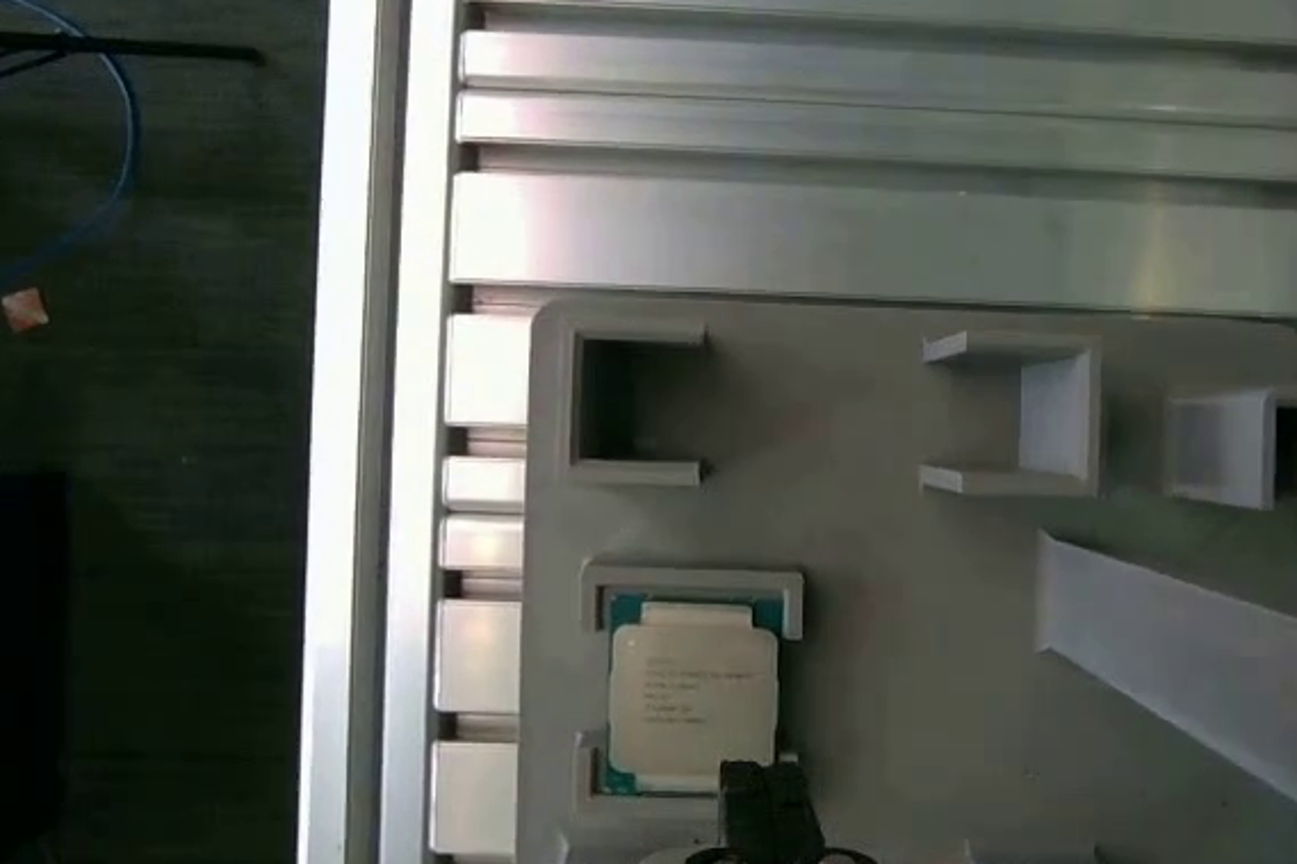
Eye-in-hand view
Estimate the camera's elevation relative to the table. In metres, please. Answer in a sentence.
The camera is 0.249 meters above the table.
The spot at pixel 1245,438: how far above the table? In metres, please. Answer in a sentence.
The spot at pixel 1245,438 is 0.036 meters above the table.
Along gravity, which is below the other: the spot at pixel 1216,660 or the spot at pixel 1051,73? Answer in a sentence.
The one that's lower is the spot at pixel 1051,73.
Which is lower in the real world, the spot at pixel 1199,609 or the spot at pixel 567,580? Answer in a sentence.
Of the spot at pixel 1199,609 and the spot at pixel 567,580, the spot at pixel 567,580 is lower.
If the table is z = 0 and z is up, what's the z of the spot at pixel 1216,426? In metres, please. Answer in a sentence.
The spot at pixel 1216,426 is 0.025 meters above the table.
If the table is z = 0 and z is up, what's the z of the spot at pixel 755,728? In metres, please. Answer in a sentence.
Measured up from the table, the spot at pixel 755,728 is at 0.016 meters.
